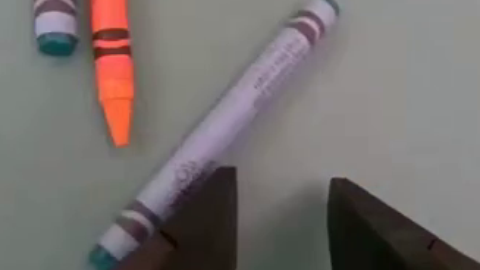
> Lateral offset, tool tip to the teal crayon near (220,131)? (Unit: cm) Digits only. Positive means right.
-1.3
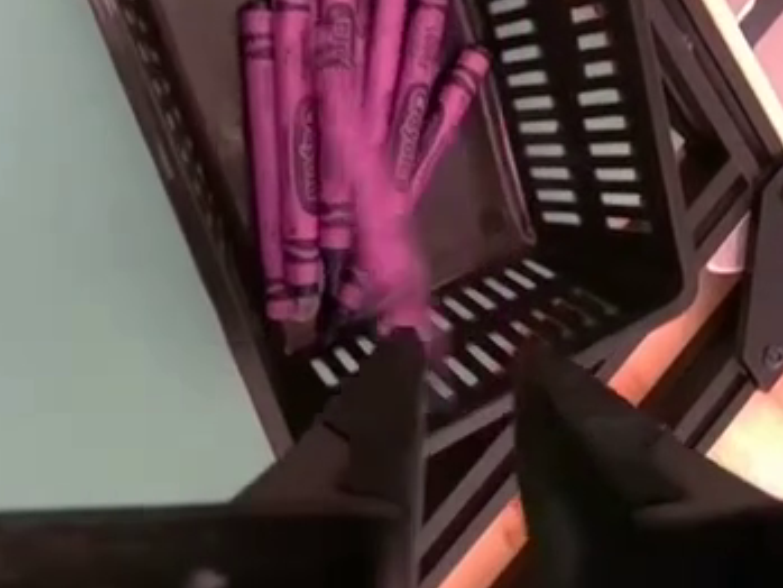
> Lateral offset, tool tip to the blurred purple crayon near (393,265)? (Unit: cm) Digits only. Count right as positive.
-1.4
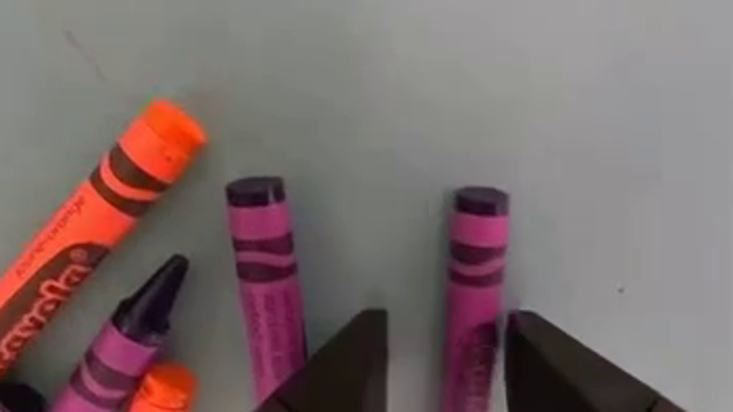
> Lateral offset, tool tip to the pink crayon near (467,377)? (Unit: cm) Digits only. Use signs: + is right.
0.5
